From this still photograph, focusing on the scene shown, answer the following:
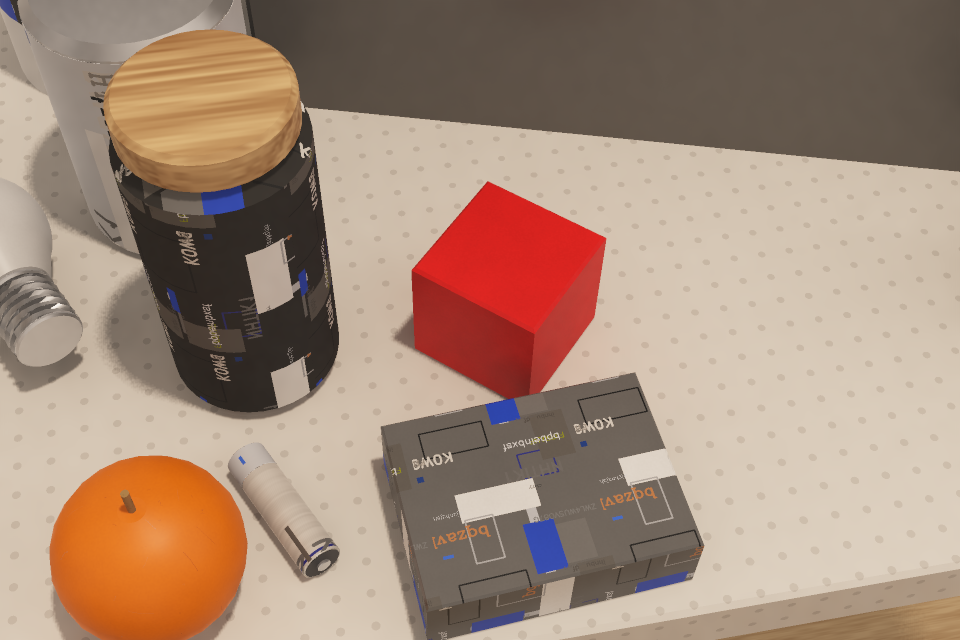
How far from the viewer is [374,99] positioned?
0.537m

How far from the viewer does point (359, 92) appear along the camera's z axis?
53.5 centimetres

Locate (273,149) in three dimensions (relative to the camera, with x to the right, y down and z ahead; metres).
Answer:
(-0.059, -0.049, 0.357)

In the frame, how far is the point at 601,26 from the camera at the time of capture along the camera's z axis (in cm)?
49.0

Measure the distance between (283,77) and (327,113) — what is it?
180 mm

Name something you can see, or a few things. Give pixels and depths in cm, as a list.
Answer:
- cube (506,292): 42.5 cm
- jar (226,214): 36.1 cm

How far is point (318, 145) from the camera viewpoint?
533 millimetres

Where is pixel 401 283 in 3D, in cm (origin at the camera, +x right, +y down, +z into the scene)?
(-3.1, -1.4, 49.0)

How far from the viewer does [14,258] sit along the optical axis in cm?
44.4

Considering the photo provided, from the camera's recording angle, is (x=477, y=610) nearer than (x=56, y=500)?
Yes

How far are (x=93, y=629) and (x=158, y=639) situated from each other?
0.019m

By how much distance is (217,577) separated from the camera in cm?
37.5

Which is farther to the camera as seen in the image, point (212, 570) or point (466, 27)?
point (466, 27)

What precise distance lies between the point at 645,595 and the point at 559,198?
6.95 inches

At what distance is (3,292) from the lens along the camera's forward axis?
439mm

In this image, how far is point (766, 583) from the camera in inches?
16.45

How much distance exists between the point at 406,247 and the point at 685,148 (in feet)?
0.428

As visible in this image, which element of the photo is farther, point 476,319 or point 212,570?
point 476,319
